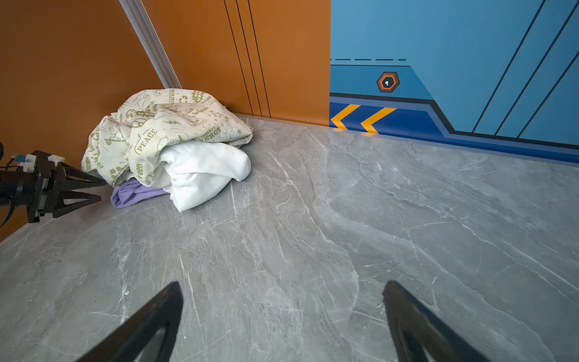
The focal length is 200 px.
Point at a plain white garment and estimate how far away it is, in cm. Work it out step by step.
Location: (202, 166)
Edge pixels: (162, 187), (234, 147)
Size in pixels = √((234 − 162)² + (187 − 147)²) = 82 px
Real size ≈ 17.5 cm
Distance from the camera = focal length × real size / size in pixels = 200 × 17.5 / 82 = 42.7 cm
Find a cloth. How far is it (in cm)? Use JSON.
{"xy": [163, 117], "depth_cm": 42.4}
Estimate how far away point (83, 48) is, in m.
0.558
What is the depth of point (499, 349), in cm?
22.7
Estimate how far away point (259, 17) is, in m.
0.501
